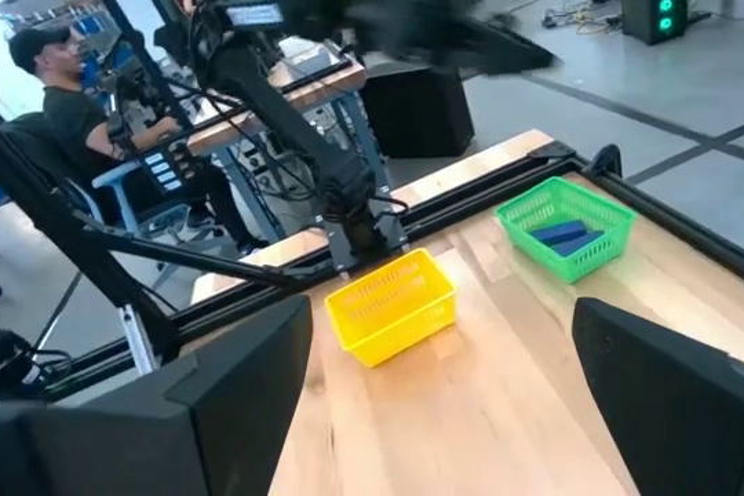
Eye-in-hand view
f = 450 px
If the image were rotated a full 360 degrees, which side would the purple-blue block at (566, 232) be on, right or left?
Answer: right
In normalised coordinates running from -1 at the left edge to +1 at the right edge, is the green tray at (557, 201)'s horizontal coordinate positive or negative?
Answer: positive
